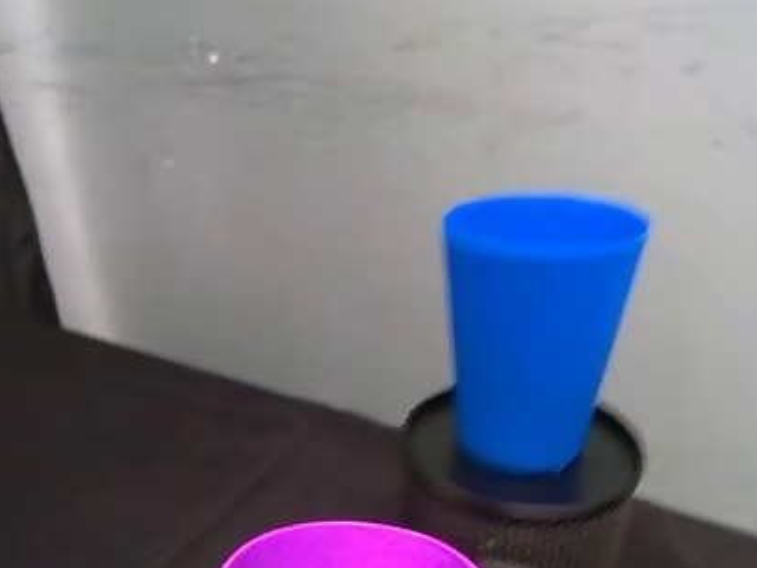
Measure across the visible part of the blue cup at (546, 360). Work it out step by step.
Real size ≈ 9.5 cm
Opposite edges: (546, 195), (546, 472)
Size in the image = 472 − 195 = 277 px
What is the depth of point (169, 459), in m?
0.435
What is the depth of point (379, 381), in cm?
81.9
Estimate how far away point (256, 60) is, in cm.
72.7
